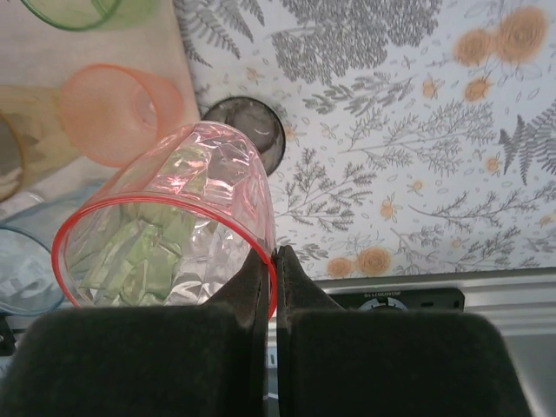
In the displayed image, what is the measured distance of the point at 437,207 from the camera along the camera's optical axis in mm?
379

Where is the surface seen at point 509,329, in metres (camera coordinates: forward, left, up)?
(0.436, -0.296, -0.158)

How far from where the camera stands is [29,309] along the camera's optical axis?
0.279m

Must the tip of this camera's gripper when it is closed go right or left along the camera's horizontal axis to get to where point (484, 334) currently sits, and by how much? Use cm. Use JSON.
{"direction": "right", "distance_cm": 2.2}

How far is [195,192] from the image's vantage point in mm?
124

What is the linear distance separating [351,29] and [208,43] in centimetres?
13.5

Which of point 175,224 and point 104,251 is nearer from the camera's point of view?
point 104,251

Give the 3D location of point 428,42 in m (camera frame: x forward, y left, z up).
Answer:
(0.317, -0.139, 0.154)

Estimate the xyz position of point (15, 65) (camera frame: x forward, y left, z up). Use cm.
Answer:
(33.8, 26.4, 14.1)

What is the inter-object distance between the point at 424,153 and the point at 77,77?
322 millimetres

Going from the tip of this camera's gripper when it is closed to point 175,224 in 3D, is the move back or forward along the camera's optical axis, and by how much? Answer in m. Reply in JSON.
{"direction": "forward", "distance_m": 0.029}

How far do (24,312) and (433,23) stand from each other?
0.436m

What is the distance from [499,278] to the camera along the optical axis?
41.0 cm

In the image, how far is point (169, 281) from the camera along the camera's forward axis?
165 mm

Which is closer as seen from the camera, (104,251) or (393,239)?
(104,251)

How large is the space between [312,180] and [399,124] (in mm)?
105

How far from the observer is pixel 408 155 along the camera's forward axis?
35.8 centimetres

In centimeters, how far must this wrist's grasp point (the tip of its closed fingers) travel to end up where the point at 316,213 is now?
24.3

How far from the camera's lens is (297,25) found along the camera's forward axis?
0.316 m

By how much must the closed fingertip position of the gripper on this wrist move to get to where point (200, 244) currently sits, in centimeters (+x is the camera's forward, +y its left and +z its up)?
(3.0, 4.0, -0.1)

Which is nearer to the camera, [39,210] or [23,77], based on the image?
[39,210]

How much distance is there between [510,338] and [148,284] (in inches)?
18.96

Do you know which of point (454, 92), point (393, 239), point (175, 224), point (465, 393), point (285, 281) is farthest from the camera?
point (393, 239)

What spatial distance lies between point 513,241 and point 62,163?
47.0 cm

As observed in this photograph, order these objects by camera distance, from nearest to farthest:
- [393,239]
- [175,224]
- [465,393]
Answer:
[465,393] < [175,224] < [393,239]

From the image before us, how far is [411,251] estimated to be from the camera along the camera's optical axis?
0.401 metres

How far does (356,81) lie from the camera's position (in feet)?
1.091
